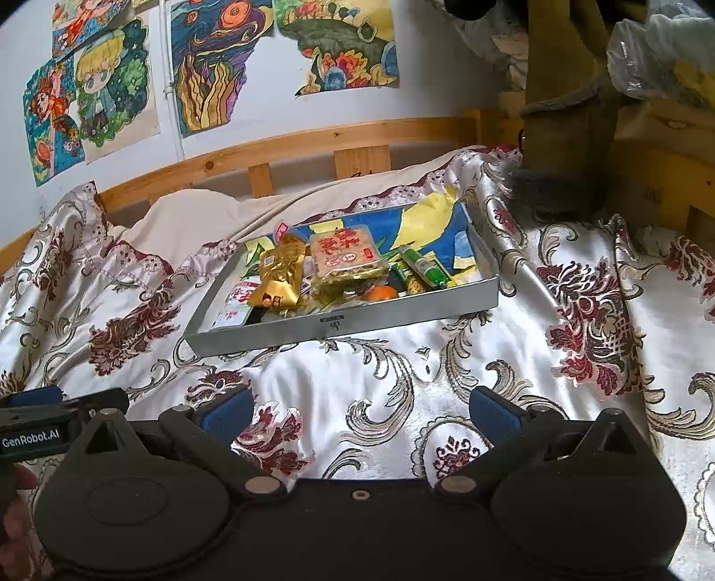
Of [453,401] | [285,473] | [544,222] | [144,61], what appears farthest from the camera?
[144,61]

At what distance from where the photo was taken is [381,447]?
232mm

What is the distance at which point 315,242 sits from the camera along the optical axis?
0.401 meters

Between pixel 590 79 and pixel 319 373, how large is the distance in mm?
424

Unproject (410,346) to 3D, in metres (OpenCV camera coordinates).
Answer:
(0.044, 0.034, 0.297)

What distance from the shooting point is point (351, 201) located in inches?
22.91

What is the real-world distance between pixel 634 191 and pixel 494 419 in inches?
15.90

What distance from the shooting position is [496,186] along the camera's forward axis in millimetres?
400

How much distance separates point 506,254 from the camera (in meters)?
0.345

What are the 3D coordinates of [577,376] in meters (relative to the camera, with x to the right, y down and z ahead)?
(0.182, 0.056, 0.236)

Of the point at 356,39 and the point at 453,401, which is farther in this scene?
the point at 356,39

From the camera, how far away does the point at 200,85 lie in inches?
22.57

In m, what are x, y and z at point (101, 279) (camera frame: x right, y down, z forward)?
(-0.462, -0.053, 0.459)

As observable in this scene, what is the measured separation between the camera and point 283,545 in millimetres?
41

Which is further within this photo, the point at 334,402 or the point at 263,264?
the point at 263,264

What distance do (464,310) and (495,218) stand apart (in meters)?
0.139

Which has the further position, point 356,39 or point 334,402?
point 356,39

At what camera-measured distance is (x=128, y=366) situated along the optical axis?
34.4 centimetres

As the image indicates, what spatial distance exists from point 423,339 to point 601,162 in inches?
12.34

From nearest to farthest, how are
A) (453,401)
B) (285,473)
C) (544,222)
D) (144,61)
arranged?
1. (285,473)
2. (453,401)
3. (544,222)
4. (144,61)

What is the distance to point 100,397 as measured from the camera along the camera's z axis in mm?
151

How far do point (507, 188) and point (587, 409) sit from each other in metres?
0.314

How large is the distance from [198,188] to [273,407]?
1.928ft
